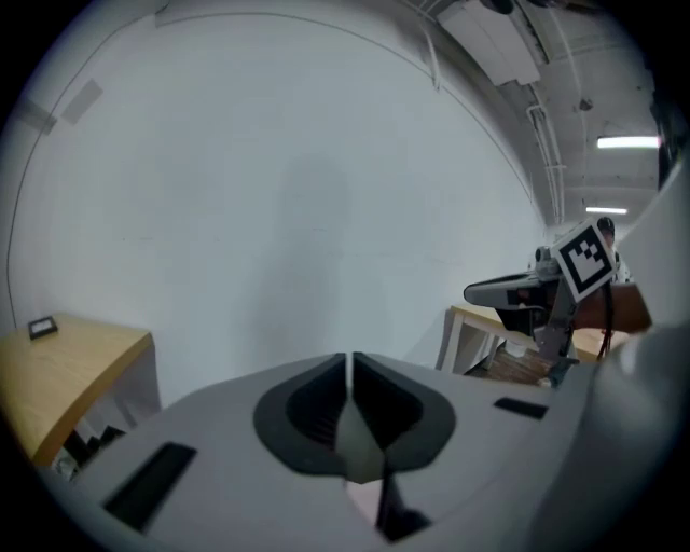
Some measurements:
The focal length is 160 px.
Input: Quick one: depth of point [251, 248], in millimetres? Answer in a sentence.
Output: Measured from the camera, point [251, 248] is 401 mm away.
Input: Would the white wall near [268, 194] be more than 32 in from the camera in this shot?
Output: No.
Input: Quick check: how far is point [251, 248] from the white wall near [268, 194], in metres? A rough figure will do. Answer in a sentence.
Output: The 3D distance between point [251, 248] and the white wall near [268, 194] comes to 0.15 m.
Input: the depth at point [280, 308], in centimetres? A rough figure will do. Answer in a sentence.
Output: Looking through the camera, point [280, 308] is about 46 cm away.
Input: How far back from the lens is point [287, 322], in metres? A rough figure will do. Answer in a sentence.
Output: The distance from the camera to point [287, 322] is 0.47 m.
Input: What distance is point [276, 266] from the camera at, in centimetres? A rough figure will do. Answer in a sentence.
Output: From where the picture was taken, point [276, 266] is about 44 cm away.
